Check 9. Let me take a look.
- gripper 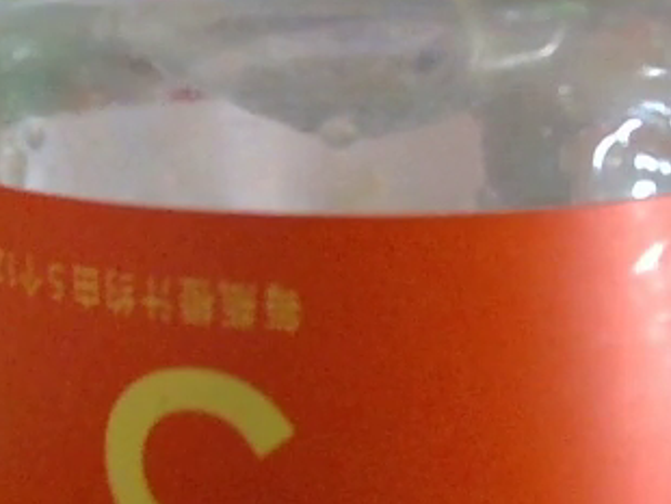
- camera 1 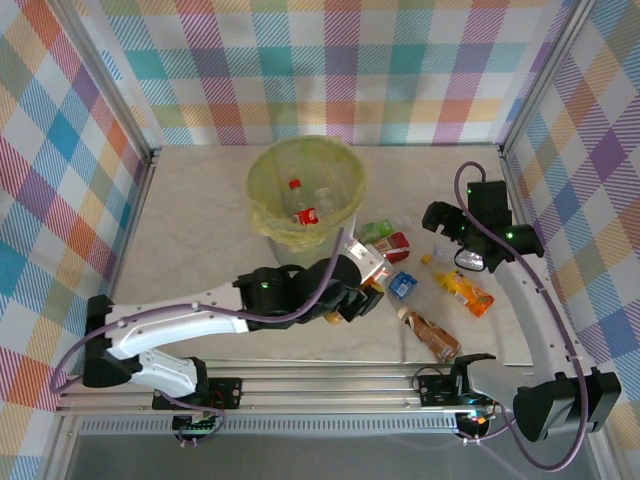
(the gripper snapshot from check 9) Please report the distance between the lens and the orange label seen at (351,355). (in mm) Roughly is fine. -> 51 millimeters.
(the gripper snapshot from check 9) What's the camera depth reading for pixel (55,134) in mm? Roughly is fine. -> 56 millimeters.
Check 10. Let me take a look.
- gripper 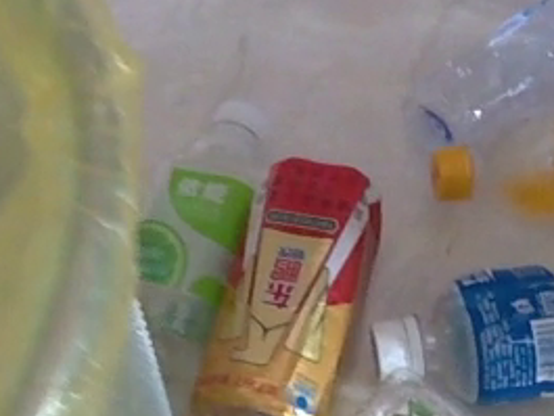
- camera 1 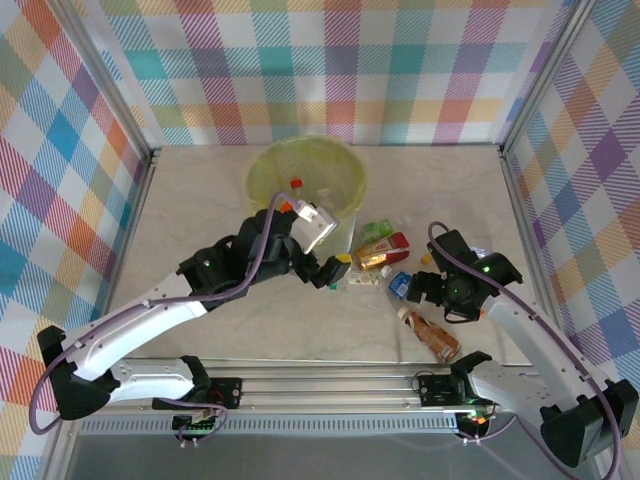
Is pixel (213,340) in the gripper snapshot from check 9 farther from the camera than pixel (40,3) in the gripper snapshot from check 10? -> Nope.
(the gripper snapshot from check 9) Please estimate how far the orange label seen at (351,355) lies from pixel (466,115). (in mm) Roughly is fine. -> 16 millimeters.
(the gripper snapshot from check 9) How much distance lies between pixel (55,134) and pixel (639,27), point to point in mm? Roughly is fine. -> 39 millimeters.
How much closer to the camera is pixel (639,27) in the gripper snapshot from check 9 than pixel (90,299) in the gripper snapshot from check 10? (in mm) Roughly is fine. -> 83 millimeters.
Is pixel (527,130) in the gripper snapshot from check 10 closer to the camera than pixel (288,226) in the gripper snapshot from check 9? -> Nope.
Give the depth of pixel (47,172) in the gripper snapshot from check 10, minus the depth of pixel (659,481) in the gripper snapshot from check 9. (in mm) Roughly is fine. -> 96 millimeters.
